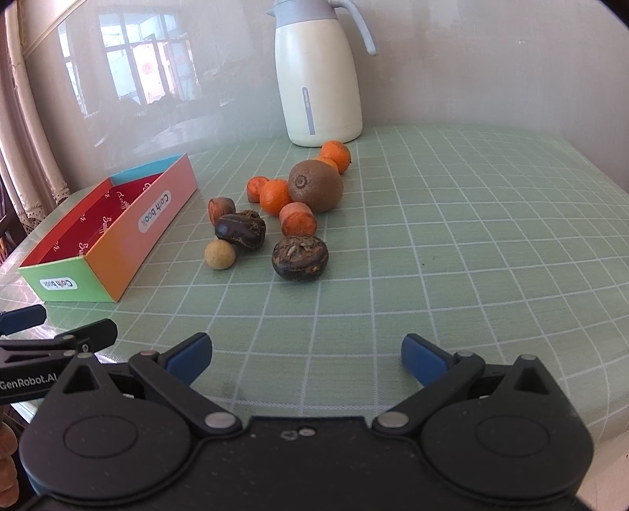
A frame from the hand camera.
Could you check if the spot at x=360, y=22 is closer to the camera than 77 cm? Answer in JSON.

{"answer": true}

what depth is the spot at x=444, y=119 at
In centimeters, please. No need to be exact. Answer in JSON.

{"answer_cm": 48}

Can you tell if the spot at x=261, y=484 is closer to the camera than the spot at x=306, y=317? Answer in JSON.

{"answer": true}

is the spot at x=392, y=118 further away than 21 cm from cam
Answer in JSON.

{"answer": true}

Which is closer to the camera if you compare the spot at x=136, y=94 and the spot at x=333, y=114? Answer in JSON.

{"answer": "spot at x=333, y=114"}

